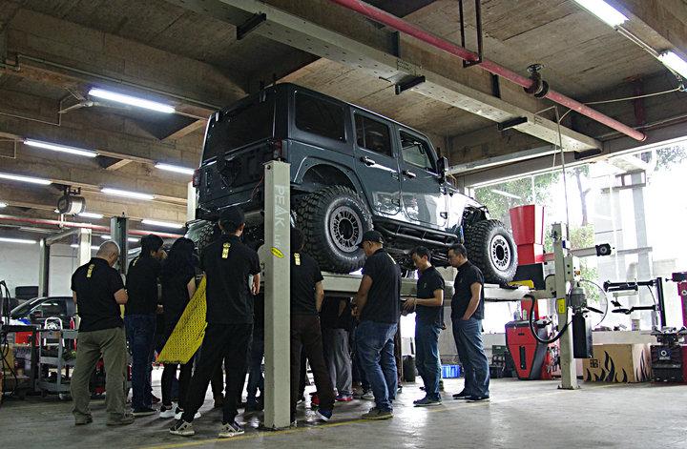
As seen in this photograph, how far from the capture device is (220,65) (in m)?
9.60

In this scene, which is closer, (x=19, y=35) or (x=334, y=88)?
(x=19, y=35)

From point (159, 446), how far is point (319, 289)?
1.90 m

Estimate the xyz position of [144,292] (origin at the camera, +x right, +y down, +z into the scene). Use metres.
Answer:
(-1.97, 0.67, 6.17)

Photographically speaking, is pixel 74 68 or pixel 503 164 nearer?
pixel 74 68

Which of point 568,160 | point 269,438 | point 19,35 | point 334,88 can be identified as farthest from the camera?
point 568,160

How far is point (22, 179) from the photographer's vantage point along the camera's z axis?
12625 mm

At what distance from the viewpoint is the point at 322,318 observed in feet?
23.7

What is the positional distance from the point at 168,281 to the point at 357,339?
1920 millimetres

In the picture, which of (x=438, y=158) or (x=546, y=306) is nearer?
(x=438, y=158)

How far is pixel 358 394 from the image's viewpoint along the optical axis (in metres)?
8.05

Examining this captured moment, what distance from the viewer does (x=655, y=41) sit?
775cm

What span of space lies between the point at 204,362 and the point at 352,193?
235 cm

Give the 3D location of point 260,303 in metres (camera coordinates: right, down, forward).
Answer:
(-0.85, 0.82, 6.43)

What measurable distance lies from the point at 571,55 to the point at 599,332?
533cm

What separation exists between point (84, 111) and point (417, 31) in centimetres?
676

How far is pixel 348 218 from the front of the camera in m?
6.16

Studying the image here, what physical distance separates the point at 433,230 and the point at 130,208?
442 inches

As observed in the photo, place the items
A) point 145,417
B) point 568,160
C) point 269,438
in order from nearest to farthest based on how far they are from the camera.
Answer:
point 269,438, point 145,417, point 568,160

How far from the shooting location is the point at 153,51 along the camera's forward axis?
353 inches

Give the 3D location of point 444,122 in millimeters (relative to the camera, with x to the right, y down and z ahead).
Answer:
(2091, -2121, 12938)

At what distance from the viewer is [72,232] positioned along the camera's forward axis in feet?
34.2

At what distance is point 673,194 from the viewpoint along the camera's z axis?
1939cm
